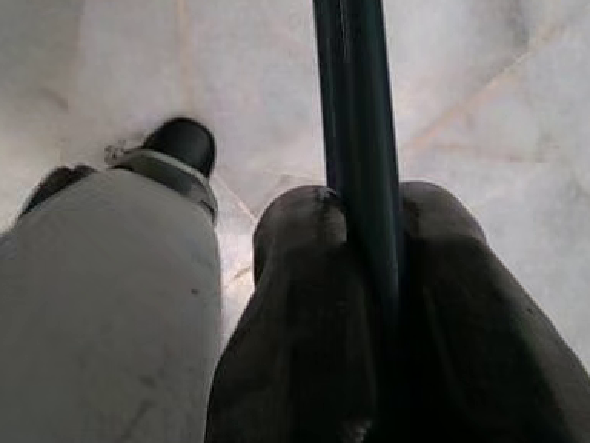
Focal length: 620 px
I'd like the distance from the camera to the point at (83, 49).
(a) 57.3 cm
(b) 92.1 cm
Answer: (a)
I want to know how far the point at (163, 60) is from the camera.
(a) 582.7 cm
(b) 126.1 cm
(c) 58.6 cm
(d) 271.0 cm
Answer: (c)
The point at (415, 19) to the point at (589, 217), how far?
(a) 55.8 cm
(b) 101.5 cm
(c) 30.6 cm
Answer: (c)
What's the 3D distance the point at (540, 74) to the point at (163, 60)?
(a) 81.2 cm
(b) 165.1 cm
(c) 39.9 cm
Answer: (c)
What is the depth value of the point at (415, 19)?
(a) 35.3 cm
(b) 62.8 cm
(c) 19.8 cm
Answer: (b)
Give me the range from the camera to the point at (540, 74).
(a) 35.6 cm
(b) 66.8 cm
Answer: (b)
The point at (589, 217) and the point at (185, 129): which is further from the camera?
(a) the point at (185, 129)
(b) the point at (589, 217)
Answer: (b)
